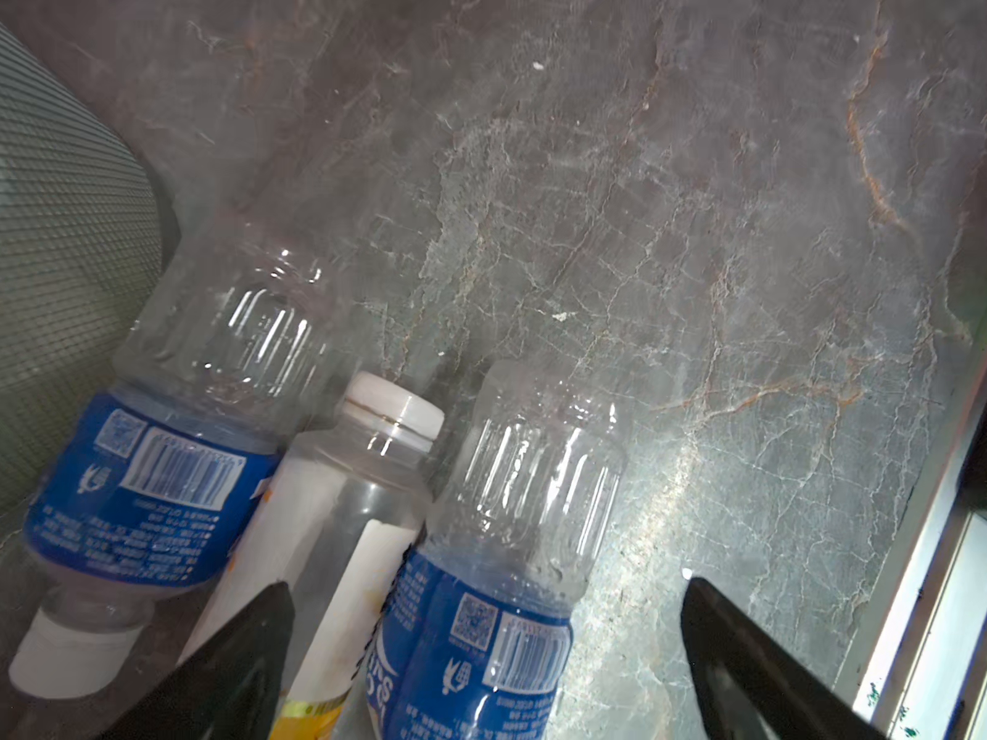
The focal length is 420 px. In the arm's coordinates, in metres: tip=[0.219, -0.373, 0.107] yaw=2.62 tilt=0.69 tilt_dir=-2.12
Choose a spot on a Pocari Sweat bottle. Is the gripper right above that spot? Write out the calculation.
Pocari Sweat bottle: at (472, 641)
Going straight down, the gripper lands at: (480, 570)
Offset right in the image ≈ -0.002 m
Offset up in the image ≈ -0.017 m
Image right, in the arm's axes = (cos(yaw), sin(yaw)) = (cos(2.62), sin(2.62)) = (-0.867, 0.498)
Image up, in the arm's axes = (-sin(yaw), cos(yaw)) = (-0.498, -0.867)
Move = offset right * image right + offset up * image up = -0.002 * (-0.867, 0.498) + (-0.017) * (-0.498, -0.867) = (0.010, 0.014) m
Target = tip + move = (0.219, -0.373) + (0.010, 0.014) = (0.229, -0.359) m
Length of the move = sqrt(0.010^2 + 0.014^2) = 0.017 m
Lined up (within 0.02 m)? 0.017 < 0.02, so yes
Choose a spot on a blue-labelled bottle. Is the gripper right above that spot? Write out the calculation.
Blue-labelled bottle: at (143, 507)
Going straight down, the gripper lands at: (480, 570)
Offset right in the image ≈ -0.104 m
Offset up in the image ≈ 0.019 m
Image right, in the arm's axes = (cos(yaw), sin(yaw)) = (cos(2.62), sin(2.62)) = (-0.867, 0.498)
Image up, in the arm's axes = (-sin(yaw), cos(yaw)) = (-0.498, -0.867)
Move = offset right * image right + offset up * image up = -0.104 * (-0.867, 0.498) + 0.019 * (-0.498, -0.867) = (0.081, -0.068) m
Target = tip + move = (0.219, -0.373) + (0.081, -0.068) = (0.300, -0.441) m
Length of the move = sqrt(0.081^2 + (-0.068)^2) = 0.106 m
Lined up (within 0.02 m)? 0.106 >= 0.02, so no
